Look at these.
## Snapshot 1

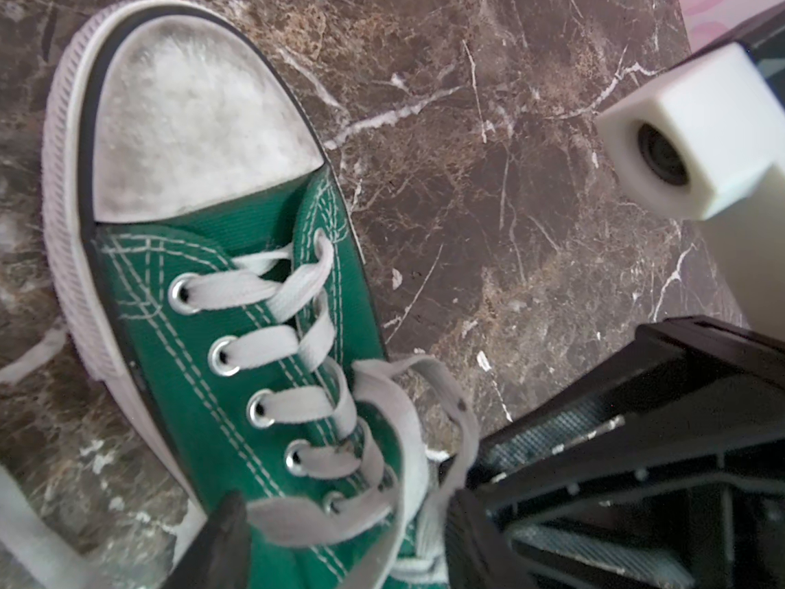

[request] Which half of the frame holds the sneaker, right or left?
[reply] Left
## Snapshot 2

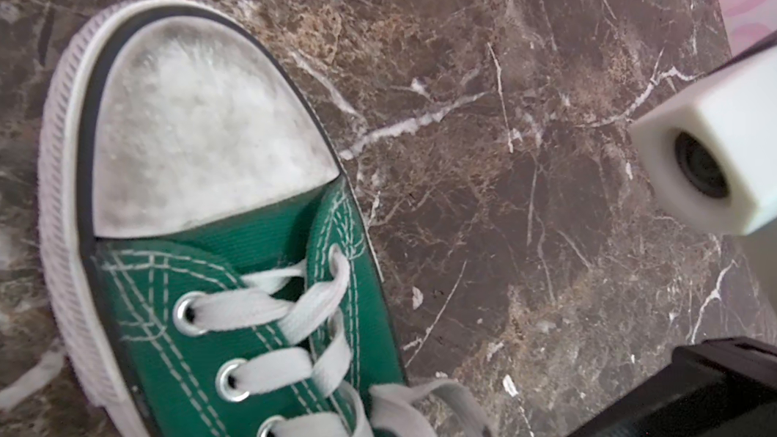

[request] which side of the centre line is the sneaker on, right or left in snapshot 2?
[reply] Left
